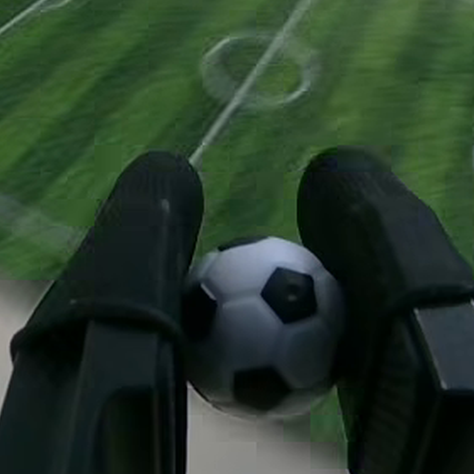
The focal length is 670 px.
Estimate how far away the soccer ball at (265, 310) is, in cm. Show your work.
Physical size: about 2.1 cm
Endpoints: (265, 238), (265, 415)
Size in pixels = 415 - 238 = 177 px
Depth = focal length * physical size / size in pixels = 670 * 2.1 / 177 = 7.9 cm
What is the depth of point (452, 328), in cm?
6.2
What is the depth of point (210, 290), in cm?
7.8
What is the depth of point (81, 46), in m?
0.202
